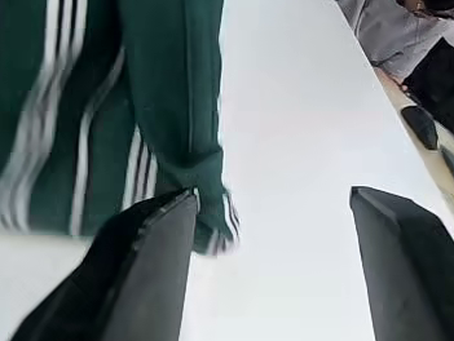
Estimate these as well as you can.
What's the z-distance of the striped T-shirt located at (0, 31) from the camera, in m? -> About 0.125 m from the camera.
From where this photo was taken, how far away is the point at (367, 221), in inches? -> 3.4 in.
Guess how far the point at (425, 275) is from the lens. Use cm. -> Somewhere near 5.9 cm.
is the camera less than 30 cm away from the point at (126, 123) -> Yes.
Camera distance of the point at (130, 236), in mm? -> About 72 mm from the camera.
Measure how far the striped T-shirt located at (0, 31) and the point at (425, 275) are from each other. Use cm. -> Roughly 13.1 cm in a straight line.
